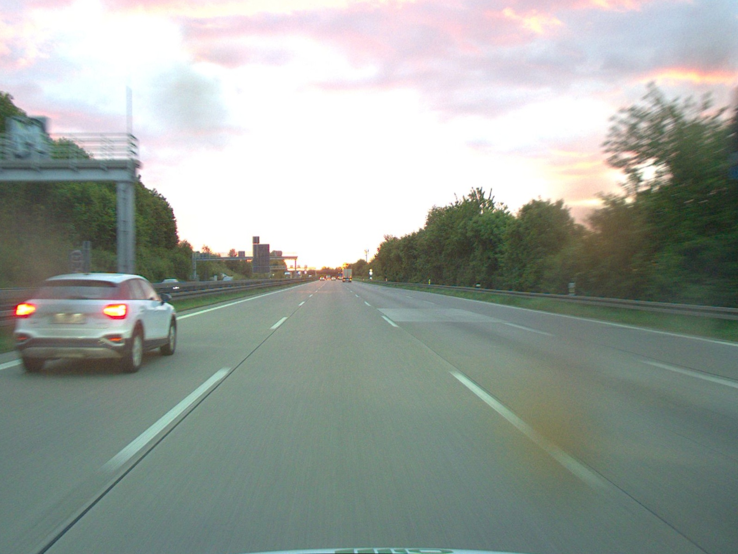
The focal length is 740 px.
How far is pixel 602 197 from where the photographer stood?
133ft

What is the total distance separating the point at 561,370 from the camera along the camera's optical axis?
12.4 m

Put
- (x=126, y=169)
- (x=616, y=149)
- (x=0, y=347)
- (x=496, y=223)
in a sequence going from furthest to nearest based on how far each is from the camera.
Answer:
1. (x=496, y=223)
2. (x=616, y=149)
3. (x=126, y=169)
4. (x=0, y=347)

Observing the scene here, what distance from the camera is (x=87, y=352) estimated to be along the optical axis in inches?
363

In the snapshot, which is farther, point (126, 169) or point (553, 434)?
point (126, 169)

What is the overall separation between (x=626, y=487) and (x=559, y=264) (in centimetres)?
4285

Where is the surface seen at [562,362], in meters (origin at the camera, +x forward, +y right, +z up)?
(13.59, 3.50, -1.47)

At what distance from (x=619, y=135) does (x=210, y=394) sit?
86.5ft

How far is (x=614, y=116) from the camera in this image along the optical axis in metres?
30.9

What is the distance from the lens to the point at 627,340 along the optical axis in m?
18.3

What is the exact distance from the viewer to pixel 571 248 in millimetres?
45790

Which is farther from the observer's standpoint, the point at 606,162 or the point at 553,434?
the point at 606,162

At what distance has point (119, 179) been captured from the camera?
97.8 ft

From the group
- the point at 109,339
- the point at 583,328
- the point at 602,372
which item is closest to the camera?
the point at 109,339

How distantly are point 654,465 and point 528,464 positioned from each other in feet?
3.38

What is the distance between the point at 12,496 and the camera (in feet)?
16.5

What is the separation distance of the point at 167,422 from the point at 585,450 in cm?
411

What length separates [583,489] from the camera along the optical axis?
5.49 meters

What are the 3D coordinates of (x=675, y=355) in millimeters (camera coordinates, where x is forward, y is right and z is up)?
(14835, 6061, -1482)

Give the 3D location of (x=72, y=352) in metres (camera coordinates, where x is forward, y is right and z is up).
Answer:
(8.74, -3.51, -0.86)

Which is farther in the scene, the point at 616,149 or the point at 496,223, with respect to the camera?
the point at 496,223

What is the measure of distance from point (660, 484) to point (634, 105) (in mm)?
29780

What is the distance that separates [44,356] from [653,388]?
7.93 meters
